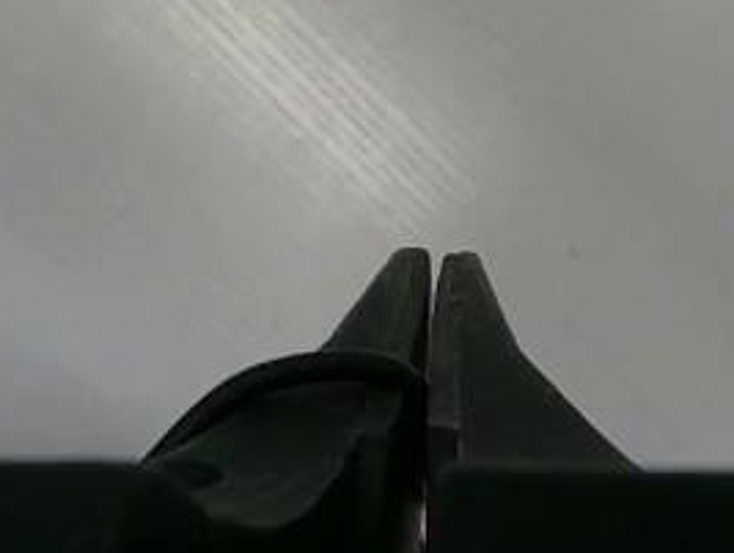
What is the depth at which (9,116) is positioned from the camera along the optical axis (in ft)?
1.23

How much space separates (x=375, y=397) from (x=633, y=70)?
28.7 centimetres

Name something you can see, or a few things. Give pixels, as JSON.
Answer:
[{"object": "black cable", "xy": [292, 370]}]

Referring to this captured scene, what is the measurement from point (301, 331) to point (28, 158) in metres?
0.11

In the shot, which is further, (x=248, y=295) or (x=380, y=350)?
(x=248, y=295)

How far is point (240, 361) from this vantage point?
36.4cm

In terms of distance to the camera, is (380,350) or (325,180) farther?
(325,180)

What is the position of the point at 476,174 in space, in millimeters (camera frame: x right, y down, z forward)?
(37, -34, 359)

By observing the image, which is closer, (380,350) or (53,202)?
(380,350)

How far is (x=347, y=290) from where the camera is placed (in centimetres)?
36.0

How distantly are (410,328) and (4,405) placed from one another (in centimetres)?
28.9

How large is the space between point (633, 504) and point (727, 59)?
0.35 meters

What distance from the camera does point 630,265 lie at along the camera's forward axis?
13.90 inches

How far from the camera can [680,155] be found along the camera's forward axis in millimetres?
353

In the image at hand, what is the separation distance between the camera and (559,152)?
1.170 ft

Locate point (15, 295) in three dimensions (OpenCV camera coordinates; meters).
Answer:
(-0.115, 0.005, 0.372)

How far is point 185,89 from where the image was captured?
0.37 metres

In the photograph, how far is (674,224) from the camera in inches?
13.86
